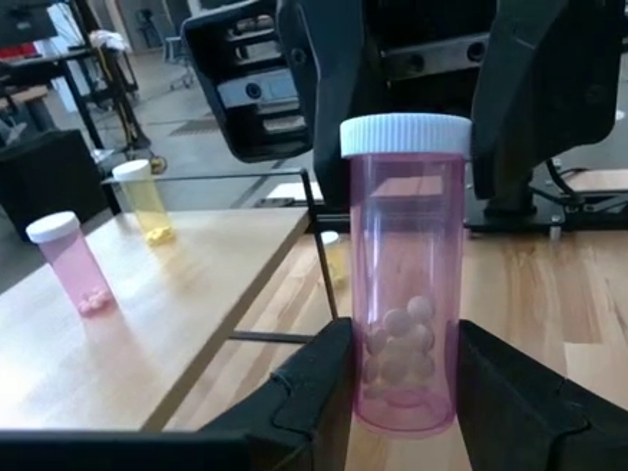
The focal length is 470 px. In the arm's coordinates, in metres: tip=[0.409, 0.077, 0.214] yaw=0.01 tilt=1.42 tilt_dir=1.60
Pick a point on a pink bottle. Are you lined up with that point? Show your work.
Pink bottle: at (407, 148)
Spot straight below the gripper: (410, 342)
Gap right in the image ≈ 0.005 m
Gap up in the image ≈ -0.001 m
Image right, in the arm's axes = (cos(yaw), sin(yaw)) = (cos(0.01), sin(0.01)) = (1.000, 0.010)
Image up, in the arm's axes = (-sin(yaw), cos(yaw)) = (-0.010, 1.000)
Move = gap right × image right + gap up × image up = 0.005 × (1.000, 0.010) + (-0.001) × (-0.010, 1.000) = (0.005, -0.001) m
Goal = tip + move = (0.409, 0.077) + (0.005, -0.001) = (0.414, 0.076) m
Length of the move = √(0.005² + (-0.001)²) = 0.005 m
Lined up (within 0.02 m)? 0.005 < 0.02, so yes
